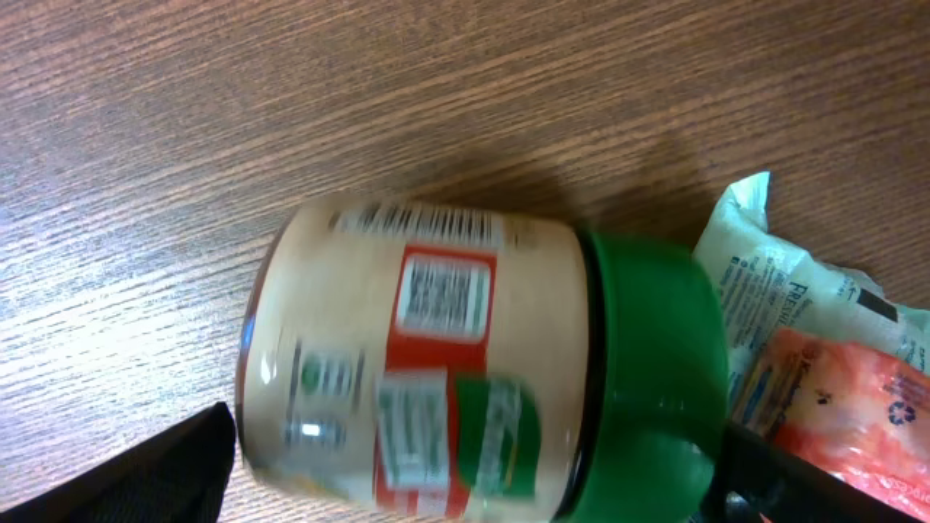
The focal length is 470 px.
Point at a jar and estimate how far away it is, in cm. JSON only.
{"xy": [483, 372], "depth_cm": 7.5}
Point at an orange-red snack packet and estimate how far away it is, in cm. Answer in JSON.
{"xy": [834, 401], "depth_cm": 9.2}
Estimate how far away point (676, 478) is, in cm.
7.7
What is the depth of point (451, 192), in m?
0.14
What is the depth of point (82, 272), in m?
0.14
